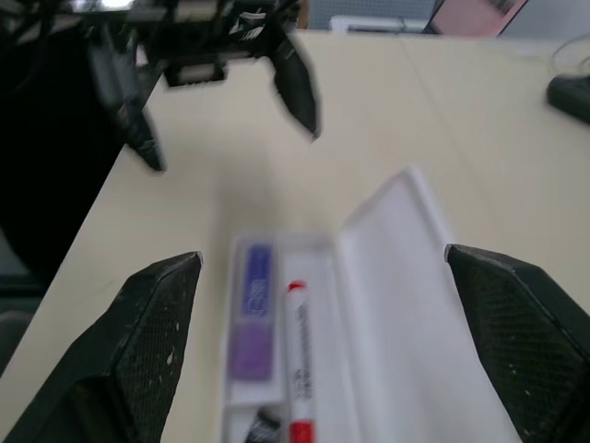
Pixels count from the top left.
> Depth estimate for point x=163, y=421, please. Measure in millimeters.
approximately 73 millimeters
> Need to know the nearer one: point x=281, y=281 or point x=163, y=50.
point x=163, y=50
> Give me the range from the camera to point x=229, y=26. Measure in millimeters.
approximately 209 millimeters
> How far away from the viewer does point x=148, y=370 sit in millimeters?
approximately 67 millimeters
